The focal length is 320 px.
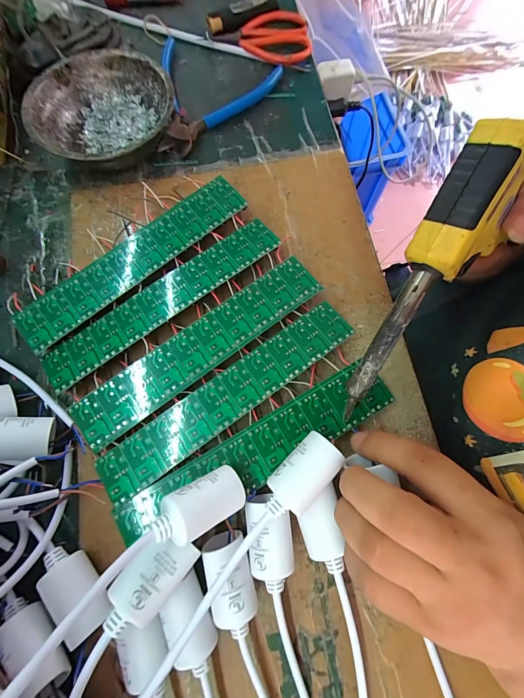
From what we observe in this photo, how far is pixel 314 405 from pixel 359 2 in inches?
98.09

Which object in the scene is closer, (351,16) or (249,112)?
(249,112)

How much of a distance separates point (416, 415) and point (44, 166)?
1.311ft

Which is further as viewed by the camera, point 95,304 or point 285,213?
point 285,213

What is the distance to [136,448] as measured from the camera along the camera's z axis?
0.714ft

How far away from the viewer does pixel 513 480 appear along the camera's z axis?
0.189 meters

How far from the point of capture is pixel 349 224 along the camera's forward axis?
284 mm

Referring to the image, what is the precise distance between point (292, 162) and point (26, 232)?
0.827ft

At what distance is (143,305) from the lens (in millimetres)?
245

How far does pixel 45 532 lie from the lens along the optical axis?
0.677 feet

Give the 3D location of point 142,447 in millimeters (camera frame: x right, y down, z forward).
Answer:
(-82, 67, 218)

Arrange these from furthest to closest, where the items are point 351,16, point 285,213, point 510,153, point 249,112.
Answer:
1. point 351,16
2. point 249,112
3. point 285,213
4. point 510,153

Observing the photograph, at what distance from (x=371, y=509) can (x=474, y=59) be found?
2145 mm

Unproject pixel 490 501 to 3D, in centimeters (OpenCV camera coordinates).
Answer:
(11.2, 7.5, 15.6)

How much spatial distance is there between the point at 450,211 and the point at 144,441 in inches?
9.15

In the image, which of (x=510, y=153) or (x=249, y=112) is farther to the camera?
(x=249, y=112)

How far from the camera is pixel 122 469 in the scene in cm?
21.3

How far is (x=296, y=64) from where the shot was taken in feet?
1.094

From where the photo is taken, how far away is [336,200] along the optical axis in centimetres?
29.3

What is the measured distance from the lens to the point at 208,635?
0.184m

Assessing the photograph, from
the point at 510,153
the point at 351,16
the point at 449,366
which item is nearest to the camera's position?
the point at 510,153

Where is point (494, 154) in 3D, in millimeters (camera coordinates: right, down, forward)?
(118, -98, 161)

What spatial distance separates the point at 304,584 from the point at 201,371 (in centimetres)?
15.8
